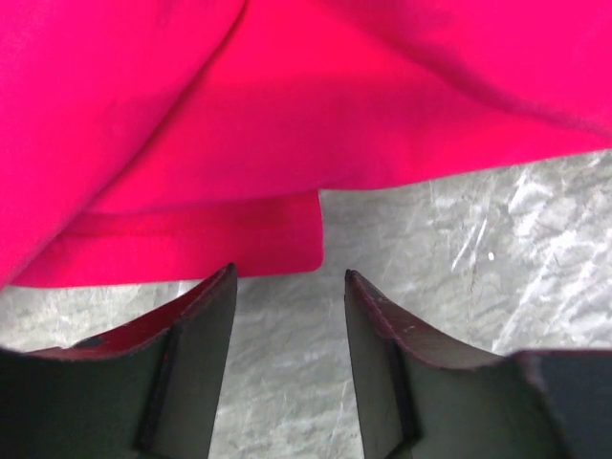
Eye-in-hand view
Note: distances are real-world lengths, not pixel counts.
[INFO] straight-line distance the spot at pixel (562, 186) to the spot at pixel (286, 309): 6.0 inches
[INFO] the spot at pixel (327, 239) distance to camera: 6.6 inches
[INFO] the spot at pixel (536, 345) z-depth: 8.6 inches
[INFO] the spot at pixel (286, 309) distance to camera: 6.9 inches
